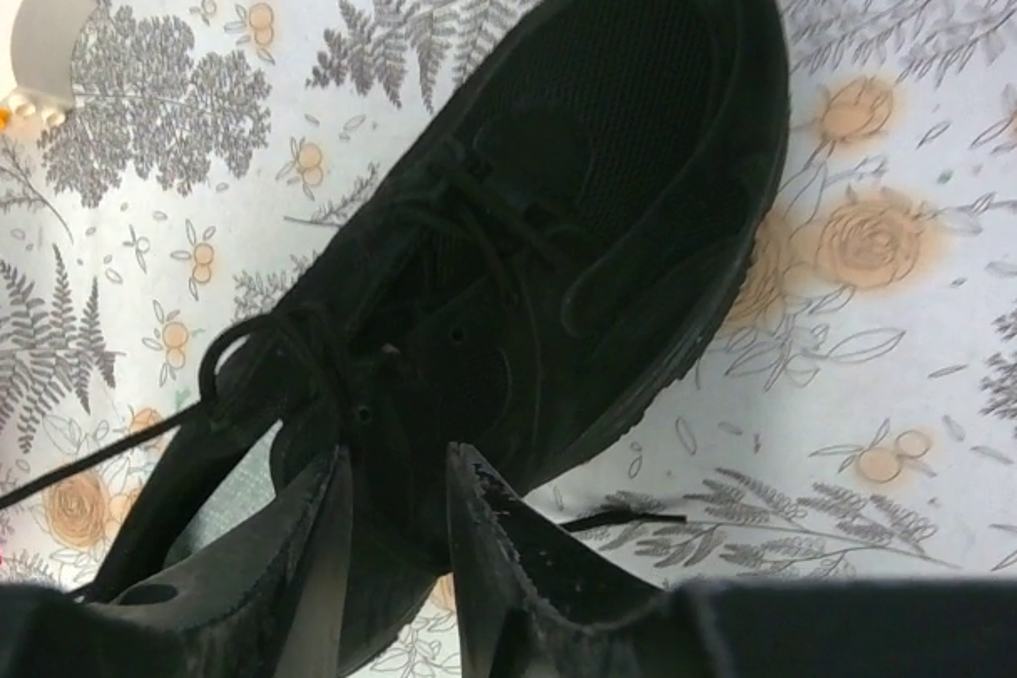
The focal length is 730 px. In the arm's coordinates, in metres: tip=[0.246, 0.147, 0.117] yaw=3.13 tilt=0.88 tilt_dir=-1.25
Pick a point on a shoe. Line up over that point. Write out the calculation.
Shoe: pixel (556, 245)
Going straight down, the gripper lands at: (446, 437)
Offset right in the image ≈ 0.025 m
Offset up in the image ≈ 0.046 m
Image right, in the arm's axes = (cos(yaw), sin(yaw)) = (cos(3.13), sin(3.13)) = (-1.000, 0.012)
Image up, in the arm's axes = (-sin(yaw), cos(yaw)) = (-0.012, -1.000)
Move = offset right · image right + offset up · image up = 0.025 · (-1.000, 0.012) + 0.046 · (-0.012, -1.000) = (-0.026, -0.046) m
New position = tip + move = (0.246, 0.147) + (-0.026, -0.046) = (0.220, 0.101) m
Distance to move = √((-0.026)² + (-0.046)²) = 0.053 m
Lined up before the move (within 0.02 m)? 0.053 ≥ 0.02, so no
